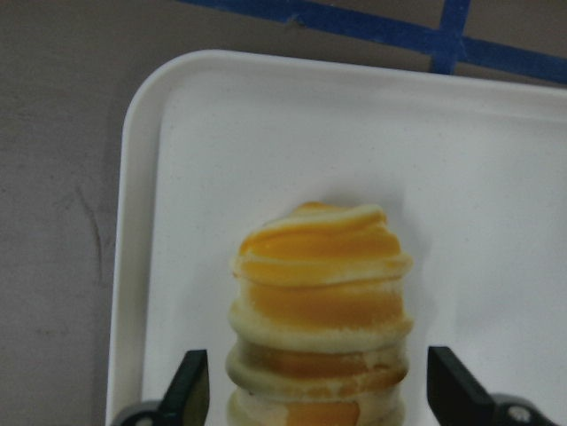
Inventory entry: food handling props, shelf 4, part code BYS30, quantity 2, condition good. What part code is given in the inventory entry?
BYS30
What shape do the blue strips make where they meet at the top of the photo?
They make a cross shape.
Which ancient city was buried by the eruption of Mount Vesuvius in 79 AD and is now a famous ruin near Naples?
Pompeii
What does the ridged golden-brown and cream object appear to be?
It appears to be a piece of bread or pastry, possibly a toy one.
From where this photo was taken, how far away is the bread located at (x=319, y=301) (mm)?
~135 mm
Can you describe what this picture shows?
A ridged, golden-brown and cream piece of bread or pastry lies on a white tray between two dark gripper fingers, with blue tape on the grey surface behind.
